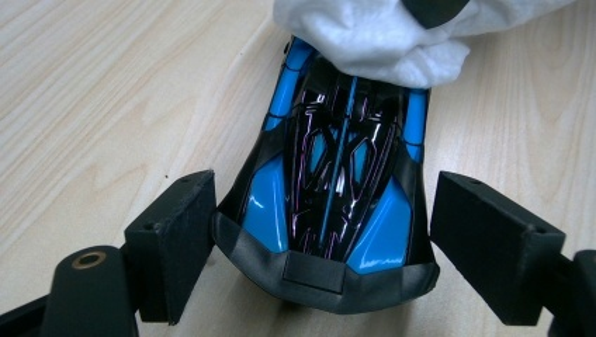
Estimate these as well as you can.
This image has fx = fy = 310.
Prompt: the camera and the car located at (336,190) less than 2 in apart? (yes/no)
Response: No

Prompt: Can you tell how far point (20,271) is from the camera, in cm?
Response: Estimated at 11.8 cm.

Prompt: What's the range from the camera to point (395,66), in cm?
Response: I'd estimate 11.0 cm.

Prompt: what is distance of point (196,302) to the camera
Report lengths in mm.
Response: Somewhere near 112 mm.

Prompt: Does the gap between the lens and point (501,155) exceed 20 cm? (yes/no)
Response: No

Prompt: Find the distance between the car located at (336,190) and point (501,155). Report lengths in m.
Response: roughly 0.088 m

